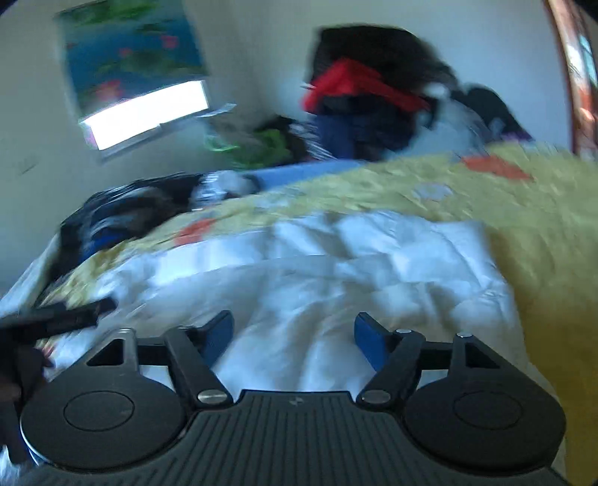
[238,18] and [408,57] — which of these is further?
[238,18]

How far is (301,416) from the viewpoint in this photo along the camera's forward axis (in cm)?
5.1

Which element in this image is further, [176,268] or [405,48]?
[405,48]

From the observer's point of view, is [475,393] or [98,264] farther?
[98,264]

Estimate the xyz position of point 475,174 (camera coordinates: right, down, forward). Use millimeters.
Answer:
(285, -122, 364)

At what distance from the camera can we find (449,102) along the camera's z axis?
114.4cm

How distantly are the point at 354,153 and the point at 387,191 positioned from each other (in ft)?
3.104

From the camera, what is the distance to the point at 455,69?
1.242m

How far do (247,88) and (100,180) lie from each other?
159.9 centimetres

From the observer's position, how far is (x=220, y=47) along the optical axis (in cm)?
203.9

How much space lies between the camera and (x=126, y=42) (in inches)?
56.89

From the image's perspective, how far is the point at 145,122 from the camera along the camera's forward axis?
5.875 ft

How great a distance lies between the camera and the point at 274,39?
195.5cm

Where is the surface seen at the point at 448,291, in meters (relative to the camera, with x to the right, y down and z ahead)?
(0.102, 0.027, 0.165)

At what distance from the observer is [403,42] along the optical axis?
1120 millimetres

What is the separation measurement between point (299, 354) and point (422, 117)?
1461 millimetres

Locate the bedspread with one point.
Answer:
(542,209)

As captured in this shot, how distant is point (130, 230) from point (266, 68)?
7.595 ft
